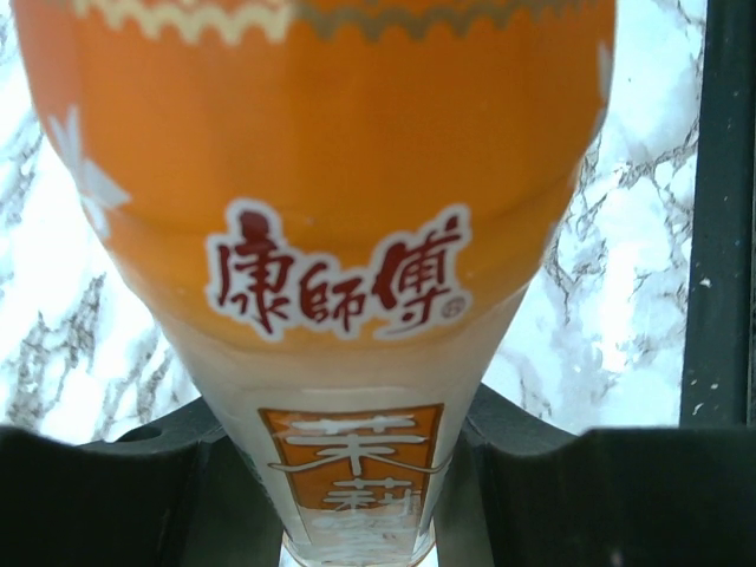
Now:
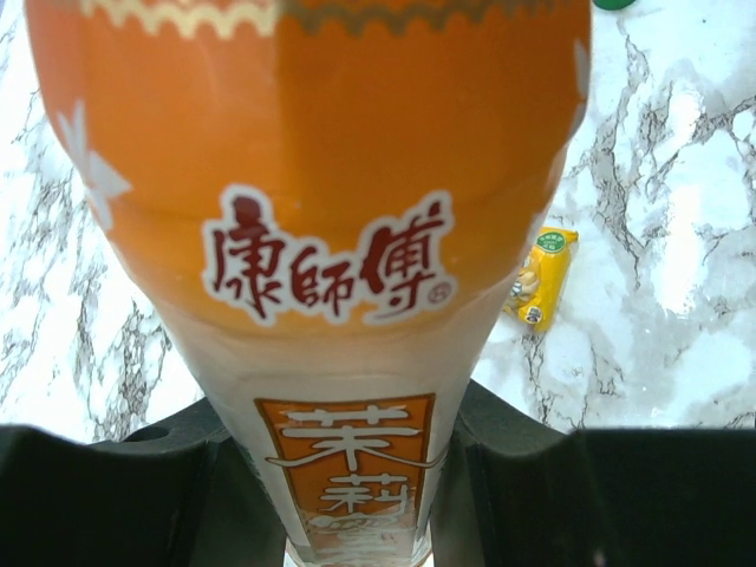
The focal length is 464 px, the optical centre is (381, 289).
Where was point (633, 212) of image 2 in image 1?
[564, 248]
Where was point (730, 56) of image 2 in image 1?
[652, 112]
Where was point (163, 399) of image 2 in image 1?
[61, 423]
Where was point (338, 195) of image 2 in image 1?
moved
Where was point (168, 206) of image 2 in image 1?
moved
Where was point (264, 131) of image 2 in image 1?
moved
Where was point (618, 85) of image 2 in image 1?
hidden
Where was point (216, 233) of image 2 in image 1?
moved
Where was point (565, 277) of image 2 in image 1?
hidden
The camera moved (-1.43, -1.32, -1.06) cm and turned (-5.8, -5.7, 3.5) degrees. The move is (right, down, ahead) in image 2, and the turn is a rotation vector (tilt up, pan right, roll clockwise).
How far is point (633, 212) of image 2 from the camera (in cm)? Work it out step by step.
Match in image 1: (564, 248)
Lens distortion: small
Corrected for the turn = (564, 248) rotated by (5.8, 5.7, -3.5) degrees = (619, 184)
Shift in y = 184 − 212 = -28 px
Pixels from centre = 184 − 289 = -105 px
Depth = (focal length × move down − pixels from centre × move ahead) / shift = (464 × (-1.32) − (-105) × (-1.06)) / (-28) = (-612.48 − 111.3) / (-28) = -723.78 / (-28) = 25.8 cm
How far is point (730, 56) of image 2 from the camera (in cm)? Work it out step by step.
Match in image 1: (652, 112)
Lens distortion: small
Corrected for the turn = (652, 112) rotated by (5.8, 5.7, -3.5) degrees = (719, 21)
Shift in y = 21 − 56 = -35 px
Pixels from centre = 21 − 289 = -268 px
Depth = (focal length × move down − pixels from centre × move ahead) / shift = (464 × (-1.32) − (-268) × (-1.06)) / (-35) = (-612.48 − 284.08) / (-35) = -896.56 / (-35) = 25.6 cm
